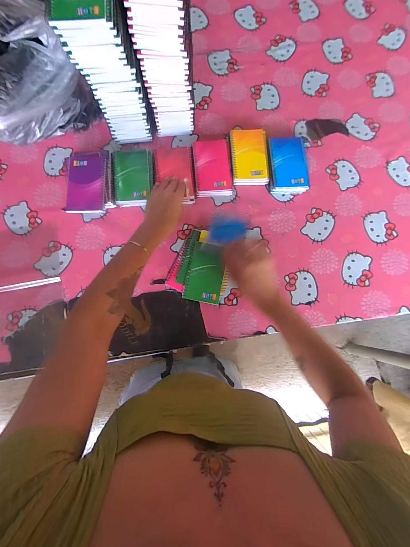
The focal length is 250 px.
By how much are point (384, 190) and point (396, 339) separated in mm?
1333

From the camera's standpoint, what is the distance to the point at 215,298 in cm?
54.1

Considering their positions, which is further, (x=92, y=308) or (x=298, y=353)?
(x=298, y=353)

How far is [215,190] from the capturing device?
0.597m

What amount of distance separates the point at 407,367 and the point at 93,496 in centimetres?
137.2

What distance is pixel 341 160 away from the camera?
642 mm

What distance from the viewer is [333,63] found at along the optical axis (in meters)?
0.690

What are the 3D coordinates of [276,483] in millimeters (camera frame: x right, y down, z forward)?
(60, 176, 207)

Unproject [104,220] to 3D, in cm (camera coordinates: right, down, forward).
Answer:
(-24.4, -12.7, 60.0)

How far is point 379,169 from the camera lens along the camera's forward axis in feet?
2.113

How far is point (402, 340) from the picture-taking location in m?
1.535

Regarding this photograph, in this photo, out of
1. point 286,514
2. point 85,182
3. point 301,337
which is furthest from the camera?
point 85,182

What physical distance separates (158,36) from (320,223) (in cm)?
49.9

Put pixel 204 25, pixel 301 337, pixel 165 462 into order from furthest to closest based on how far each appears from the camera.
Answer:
pixel 204 25 → pixel 301 337 → pixel 165 462

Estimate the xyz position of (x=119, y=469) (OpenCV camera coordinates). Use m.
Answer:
(-0.071, 0.162, 0.206)

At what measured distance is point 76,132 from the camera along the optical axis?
62.5cm

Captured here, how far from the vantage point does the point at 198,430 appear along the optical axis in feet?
0.830

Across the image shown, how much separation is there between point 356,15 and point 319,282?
2.640ft

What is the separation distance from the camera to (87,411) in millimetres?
265

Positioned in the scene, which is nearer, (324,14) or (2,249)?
(2,249)

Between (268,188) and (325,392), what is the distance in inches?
18.25

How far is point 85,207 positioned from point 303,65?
700mm

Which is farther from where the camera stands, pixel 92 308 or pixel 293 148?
pixel 293 148
